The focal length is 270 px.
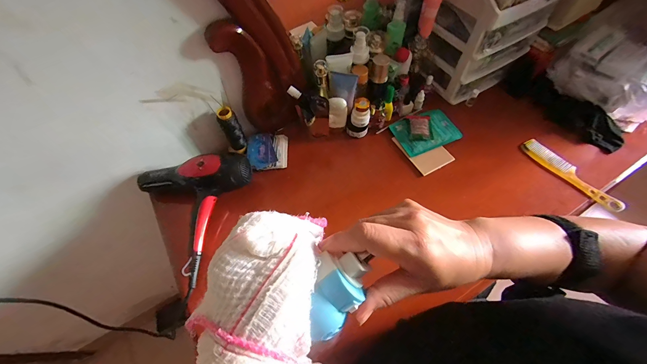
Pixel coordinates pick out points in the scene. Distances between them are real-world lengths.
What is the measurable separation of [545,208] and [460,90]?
0.335m

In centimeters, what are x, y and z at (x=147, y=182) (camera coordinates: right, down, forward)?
(-37.4, 0.1, 58.2)

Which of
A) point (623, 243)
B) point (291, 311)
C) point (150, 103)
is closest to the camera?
point (291, 311)

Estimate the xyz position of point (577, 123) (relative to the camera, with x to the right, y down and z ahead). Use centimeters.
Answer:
(60.4, -14.0, 65.1)

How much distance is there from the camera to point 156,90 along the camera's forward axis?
0.498 metres

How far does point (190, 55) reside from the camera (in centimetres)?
47.9

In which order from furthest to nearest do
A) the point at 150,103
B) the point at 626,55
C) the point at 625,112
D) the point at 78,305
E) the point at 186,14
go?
the point at 78,305 > the point at 625,112 > the point at 626,55 > the point at 150,103 > the point at 186,14

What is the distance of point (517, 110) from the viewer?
672 millimetres

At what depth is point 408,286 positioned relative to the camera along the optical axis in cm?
21.6

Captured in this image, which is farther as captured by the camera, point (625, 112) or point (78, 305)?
point (78, 305)

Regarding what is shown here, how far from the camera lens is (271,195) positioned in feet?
2.014

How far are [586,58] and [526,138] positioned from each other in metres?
0.244

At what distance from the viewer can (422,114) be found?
0.690 meters

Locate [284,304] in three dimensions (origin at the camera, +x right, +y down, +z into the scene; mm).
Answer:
(-26, 80, 178)

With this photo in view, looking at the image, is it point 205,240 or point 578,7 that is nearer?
point 205,240

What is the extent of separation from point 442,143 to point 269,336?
60.0cm

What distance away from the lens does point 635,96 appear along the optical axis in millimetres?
582

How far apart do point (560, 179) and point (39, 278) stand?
122.0 cm

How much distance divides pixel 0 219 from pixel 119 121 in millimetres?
359

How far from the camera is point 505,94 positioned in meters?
0.688

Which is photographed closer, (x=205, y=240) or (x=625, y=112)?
(x=205, y=240)

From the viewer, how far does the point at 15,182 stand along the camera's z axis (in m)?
0.582

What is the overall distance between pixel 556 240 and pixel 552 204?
0.428 m
